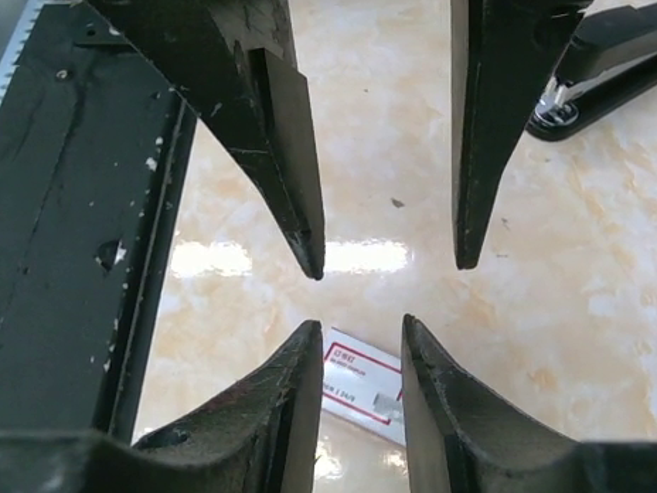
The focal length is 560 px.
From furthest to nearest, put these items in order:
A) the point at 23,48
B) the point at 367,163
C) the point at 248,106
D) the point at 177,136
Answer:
the point at 23,48 > the point at 177,136 > the point at 367,163 > the point at 248,106

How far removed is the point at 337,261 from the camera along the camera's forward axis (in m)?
0.320

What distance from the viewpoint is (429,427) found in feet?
0.280

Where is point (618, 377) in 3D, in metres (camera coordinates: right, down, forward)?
(0.150, 0.068, 0.273)

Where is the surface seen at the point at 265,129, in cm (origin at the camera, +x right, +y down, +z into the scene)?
(-1.3, -2.5, 12.0)

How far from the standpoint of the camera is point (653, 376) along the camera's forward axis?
27.1cm

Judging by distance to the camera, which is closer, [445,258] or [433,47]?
[445,258]

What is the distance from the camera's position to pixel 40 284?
325 millimetres

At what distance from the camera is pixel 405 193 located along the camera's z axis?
1.108 feet

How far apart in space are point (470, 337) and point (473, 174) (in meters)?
0.184

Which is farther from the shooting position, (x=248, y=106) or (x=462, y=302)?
(x=462, y=302)

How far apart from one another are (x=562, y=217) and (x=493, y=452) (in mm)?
283

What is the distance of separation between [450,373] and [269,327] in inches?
8.27

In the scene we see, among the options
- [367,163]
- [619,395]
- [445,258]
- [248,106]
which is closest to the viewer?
[248,106]

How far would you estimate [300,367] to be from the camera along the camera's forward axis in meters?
0.108

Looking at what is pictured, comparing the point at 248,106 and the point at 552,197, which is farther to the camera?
the point at 552,197

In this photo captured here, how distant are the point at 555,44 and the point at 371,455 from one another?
0.727ft

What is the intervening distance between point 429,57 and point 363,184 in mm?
117

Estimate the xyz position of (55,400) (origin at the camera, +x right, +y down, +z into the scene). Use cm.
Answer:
(-13.9, 7.9, 29.4)

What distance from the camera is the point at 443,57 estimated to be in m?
0.389

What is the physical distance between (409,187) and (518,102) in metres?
0.232

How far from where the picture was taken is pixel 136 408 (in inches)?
11.47

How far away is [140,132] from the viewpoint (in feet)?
1.229
